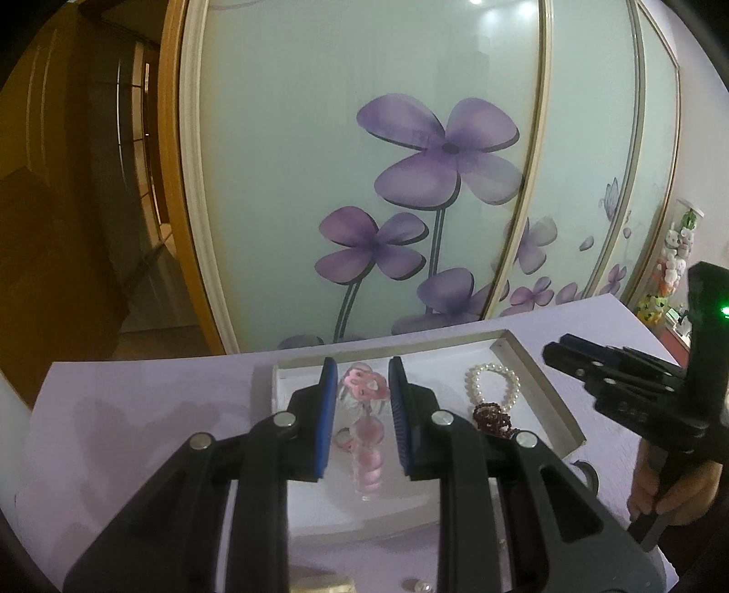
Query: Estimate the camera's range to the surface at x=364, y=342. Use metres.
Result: 0.317
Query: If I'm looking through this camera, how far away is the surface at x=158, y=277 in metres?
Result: 1.802
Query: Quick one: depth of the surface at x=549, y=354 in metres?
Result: 0.168
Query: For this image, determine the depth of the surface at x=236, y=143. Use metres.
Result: 0.431
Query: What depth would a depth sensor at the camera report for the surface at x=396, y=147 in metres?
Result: 0.520
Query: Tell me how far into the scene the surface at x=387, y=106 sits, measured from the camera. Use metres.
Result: 0.462
